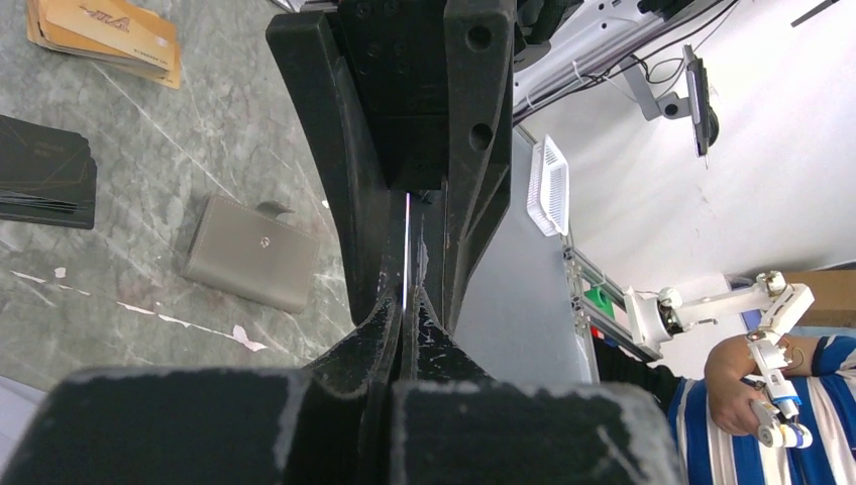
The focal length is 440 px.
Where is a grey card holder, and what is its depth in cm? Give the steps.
Pixel: (250, 257)
Opposite edges: (196, 229), (313, 267)
Span in the image = √((313 - 196)² + (267 - 229)²) = 123 px
Actual span ≈ 10.3 cm
Distance from the camera = focal length × actual span / span in the image = 440 × 10.3 / 123 = 36.8 cm
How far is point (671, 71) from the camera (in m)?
0.864
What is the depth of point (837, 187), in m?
1.543
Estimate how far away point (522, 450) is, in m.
0.030
